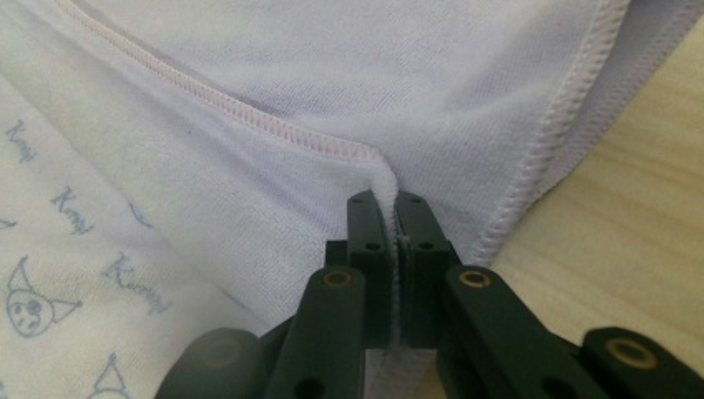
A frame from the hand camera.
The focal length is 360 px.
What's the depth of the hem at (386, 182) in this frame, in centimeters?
approximately 11.1 centimeters
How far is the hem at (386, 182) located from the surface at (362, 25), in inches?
approximately 3.2 inches
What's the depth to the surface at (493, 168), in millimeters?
approximately 100 millimeters
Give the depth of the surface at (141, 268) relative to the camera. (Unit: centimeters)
approximately 13.2 centimeters
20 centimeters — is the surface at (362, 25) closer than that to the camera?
yes
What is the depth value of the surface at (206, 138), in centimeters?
approximately 15.5 centimeters
